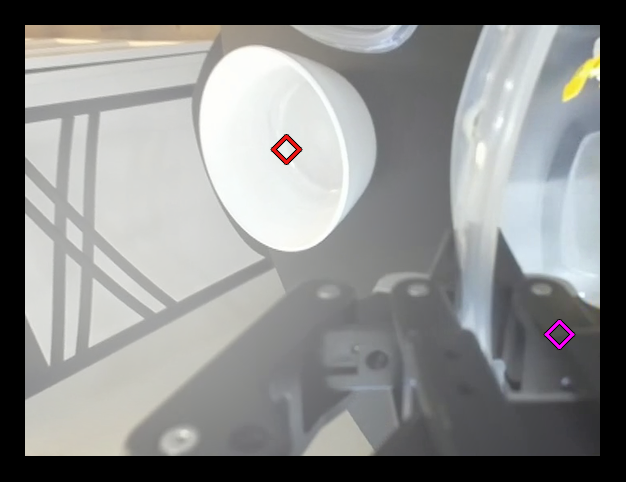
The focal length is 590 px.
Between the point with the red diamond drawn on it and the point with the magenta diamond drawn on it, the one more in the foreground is the point with the magenta diamond drawn on it.
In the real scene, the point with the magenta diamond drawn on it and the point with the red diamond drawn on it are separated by 44 centimetres, point to point.
